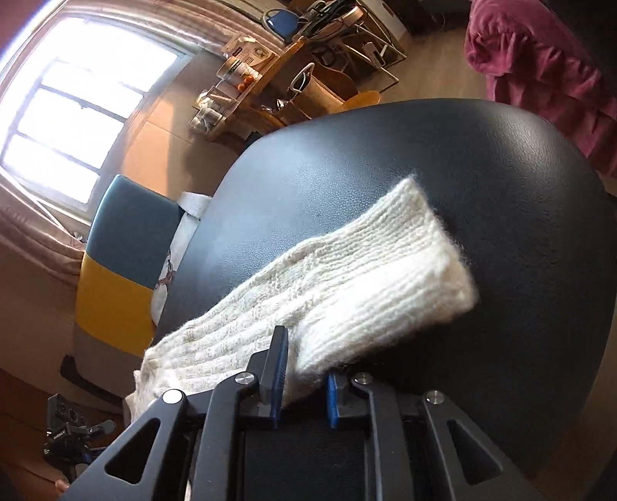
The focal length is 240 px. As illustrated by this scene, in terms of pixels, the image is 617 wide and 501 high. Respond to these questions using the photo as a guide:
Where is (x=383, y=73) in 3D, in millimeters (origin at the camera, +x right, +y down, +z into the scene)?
(509, -1249, 1062)

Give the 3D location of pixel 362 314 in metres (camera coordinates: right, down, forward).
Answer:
(0.023, 0.018, 0.090)

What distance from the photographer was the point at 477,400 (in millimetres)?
65

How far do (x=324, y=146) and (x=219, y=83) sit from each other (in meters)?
0.958

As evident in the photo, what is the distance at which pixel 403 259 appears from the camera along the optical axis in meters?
0.095

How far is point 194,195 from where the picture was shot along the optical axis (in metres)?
0.649

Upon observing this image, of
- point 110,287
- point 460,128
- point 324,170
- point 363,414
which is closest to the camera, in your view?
point 363,414

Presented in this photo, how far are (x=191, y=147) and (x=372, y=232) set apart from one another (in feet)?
4.192

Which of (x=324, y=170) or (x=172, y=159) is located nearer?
(x=324, y=170)

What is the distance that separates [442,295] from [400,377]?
4.5 centimetres

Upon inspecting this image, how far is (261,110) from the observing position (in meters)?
0.728

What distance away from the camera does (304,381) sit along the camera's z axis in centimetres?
10.3

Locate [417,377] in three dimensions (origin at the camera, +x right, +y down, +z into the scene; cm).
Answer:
(5.0, 4.8, 8.9)

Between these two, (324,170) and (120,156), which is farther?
(120,156)

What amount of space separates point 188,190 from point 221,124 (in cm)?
47.1

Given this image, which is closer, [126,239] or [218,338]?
[218,338]

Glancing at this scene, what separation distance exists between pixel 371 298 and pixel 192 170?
50.50 inches

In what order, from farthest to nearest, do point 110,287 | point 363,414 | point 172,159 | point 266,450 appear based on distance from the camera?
point 172,159
point 110,287
point 266,450
point 363,414

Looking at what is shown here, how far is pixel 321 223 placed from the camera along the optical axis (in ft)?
0.564

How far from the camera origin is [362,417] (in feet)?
0.203

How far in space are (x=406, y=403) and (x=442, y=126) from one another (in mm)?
162

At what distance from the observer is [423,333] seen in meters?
0.094

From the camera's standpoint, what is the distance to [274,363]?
87mm
